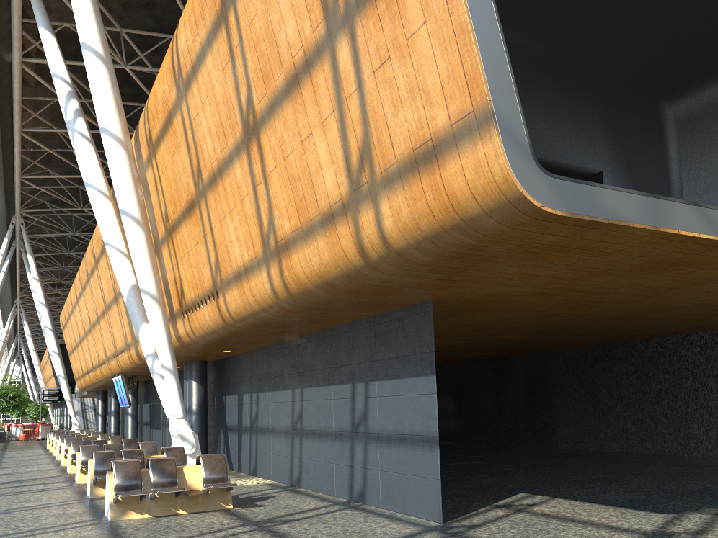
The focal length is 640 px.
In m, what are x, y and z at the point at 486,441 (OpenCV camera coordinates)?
(4.81, 6.48, 23.35)

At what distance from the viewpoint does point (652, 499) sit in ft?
31.5

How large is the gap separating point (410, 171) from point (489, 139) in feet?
3.49

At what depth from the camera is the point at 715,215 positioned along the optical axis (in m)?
6.03

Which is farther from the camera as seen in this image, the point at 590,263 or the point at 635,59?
the point at 635,59

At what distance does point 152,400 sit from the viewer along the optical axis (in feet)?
87.3

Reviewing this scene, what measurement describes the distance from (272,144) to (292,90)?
0.92 m

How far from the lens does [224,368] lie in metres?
17.4

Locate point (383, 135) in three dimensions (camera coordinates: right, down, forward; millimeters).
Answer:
(227, -1255, 6179)

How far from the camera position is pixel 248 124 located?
29.1ft

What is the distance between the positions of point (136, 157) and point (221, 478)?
7853mm

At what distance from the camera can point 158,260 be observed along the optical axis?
1469 centimetres

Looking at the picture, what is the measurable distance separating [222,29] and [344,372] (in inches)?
222

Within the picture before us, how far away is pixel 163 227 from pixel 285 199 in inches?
250

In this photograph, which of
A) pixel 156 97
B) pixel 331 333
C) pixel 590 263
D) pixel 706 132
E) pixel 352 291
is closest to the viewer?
pixel 590 263

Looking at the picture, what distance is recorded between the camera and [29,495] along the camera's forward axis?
40.8ft

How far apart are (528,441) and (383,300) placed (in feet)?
48.9

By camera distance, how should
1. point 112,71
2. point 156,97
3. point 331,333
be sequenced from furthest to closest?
point 112,71 > point 156,97 > point 331,333

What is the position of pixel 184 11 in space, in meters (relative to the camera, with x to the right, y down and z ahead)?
(-2.75, -4.01, 10.46)

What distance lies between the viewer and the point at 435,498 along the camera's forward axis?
8.31 metres

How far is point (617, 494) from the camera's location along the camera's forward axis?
10.2 m

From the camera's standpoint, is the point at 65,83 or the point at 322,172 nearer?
the point at 322,172
